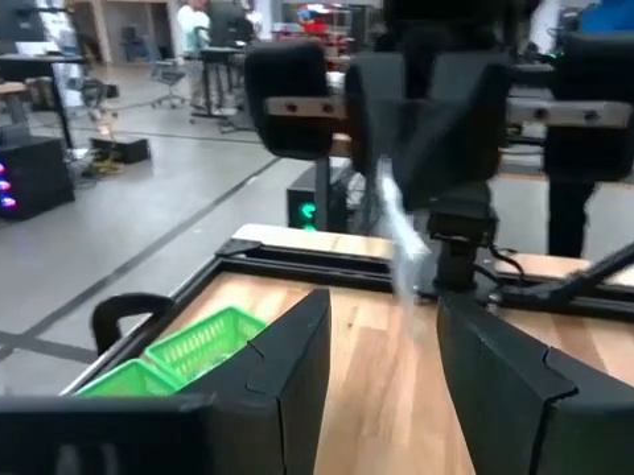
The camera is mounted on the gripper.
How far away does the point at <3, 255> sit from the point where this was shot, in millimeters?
About 2747 millimeters from the camera.
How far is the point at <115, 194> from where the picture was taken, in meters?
The depth is 3.736 meters.
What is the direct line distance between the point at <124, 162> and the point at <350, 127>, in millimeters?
About 4821 millimeters, straight-line.
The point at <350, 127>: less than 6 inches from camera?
no
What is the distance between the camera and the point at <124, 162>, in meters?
4.546 meters from the camera.
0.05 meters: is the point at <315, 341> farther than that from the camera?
yes
